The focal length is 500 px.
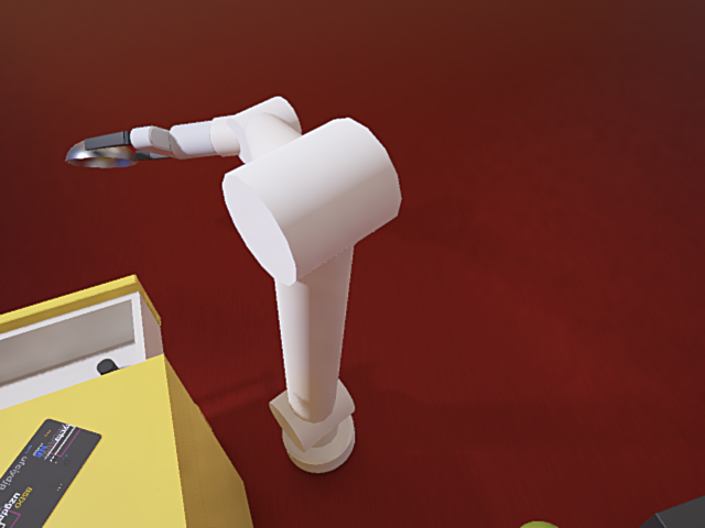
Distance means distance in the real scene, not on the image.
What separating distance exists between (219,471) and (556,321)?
1.797 ft

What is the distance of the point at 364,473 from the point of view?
0.64m

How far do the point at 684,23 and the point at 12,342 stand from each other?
185.4cm

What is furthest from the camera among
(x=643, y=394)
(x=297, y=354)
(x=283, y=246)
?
(x=643, y=394)

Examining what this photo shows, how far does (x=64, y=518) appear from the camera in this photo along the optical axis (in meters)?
0.34

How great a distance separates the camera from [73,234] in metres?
1.01

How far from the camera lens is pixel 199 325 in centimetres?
82.9

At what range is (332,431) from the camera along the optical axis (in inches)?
24.63

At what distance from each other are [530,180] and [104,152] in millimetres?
794

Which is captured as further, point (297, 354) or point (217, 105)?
point (217, 105)

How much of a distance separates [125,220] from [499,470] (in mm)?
852

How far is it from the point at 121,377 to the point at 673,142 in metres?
1.18

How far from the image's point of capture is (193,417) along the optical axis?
46.7 cm

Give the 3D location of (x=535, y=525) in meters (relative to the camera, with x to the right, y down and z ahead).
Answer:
(0.199, 0.284, 0.539)

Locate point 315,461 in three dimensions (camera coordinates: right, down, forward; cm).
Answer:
(-4.6, 24.8, 62.3)

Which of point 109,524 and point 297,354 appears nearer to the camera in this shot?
point 109,524

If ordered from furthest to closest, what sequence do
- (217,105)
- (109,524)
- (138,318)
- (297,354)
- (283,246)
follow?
(217,105)
(138,318)
(297,354)
(109,524)
(283,246)

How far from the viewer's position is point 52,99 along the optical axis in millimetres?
1445

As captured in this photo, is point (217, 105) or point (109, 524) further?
point (217, 105)

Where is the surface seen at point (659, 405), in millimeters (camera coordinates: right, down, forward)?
(418, 193, 676)

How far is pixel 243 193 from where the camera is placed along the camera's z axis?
0.27 m

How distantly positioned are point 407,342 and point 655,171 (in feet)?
2.21

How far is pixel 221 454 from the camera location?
0.55m
